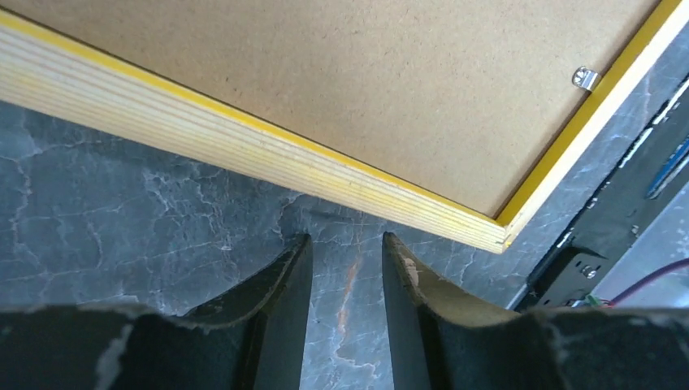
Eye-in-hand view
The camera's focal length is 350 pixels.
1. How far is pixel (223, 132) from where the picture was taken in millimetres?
Estimated at 93 millimeters.
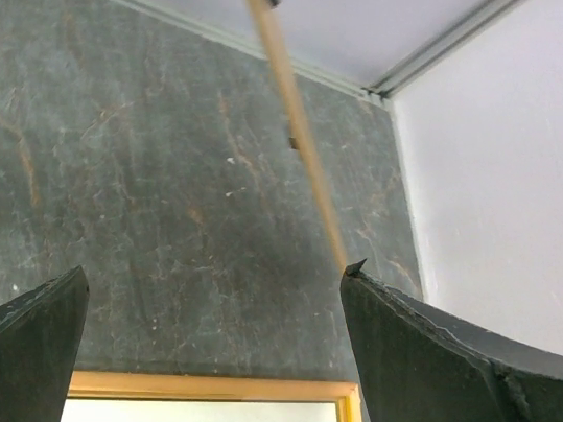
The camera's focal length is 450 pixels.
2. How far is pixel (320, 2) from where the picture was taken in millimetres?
Estimated at 678 millimeters.
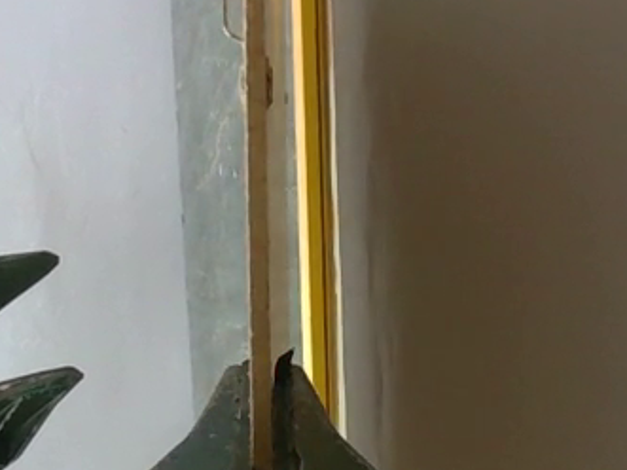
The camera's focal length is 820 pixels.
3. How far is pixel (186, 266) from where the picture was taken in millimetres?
Estimated at 839 millimeters.
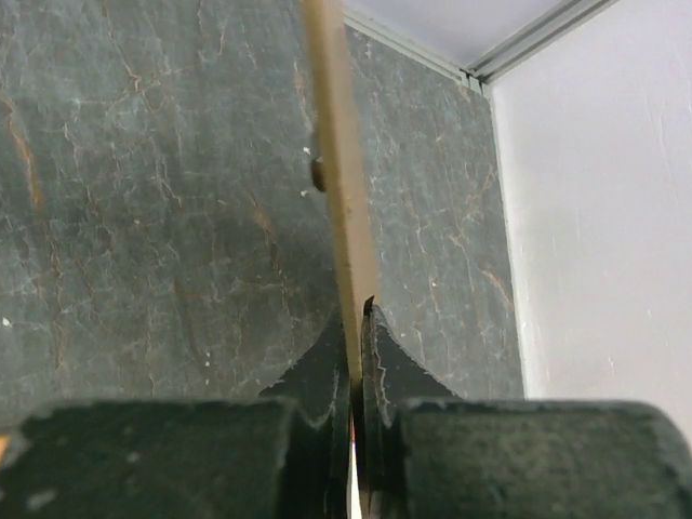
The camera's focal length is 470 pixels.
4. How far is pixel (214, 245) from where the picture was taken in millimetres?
Estimated at 394 millimeters.
